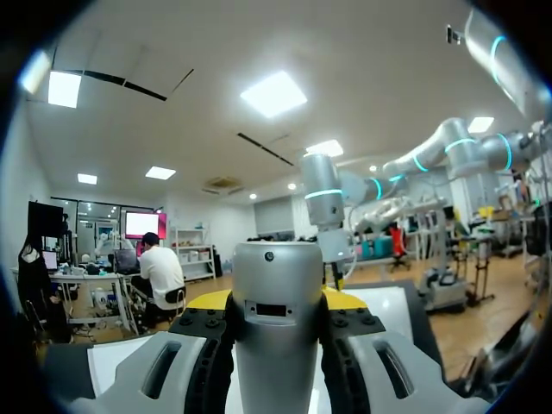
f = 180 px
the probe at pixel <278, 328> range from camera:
7.2 cm
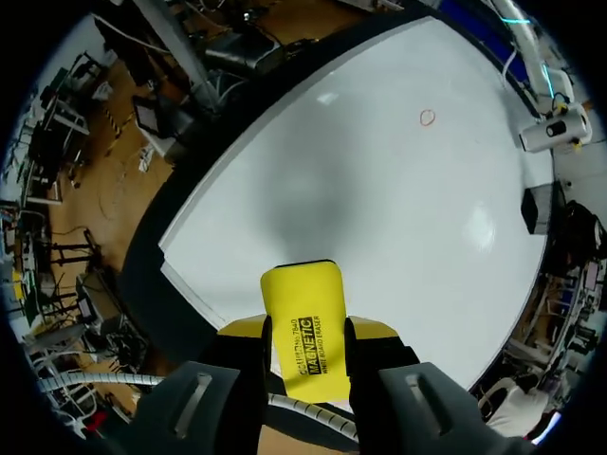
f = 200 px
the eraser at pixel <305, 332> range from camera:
10.1 cm
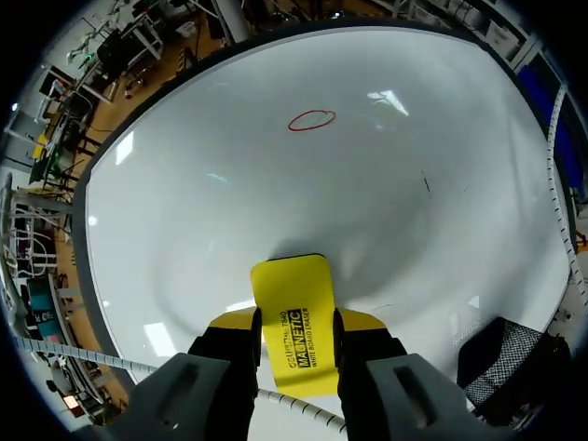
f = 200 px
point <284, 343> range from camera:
9.7 cm
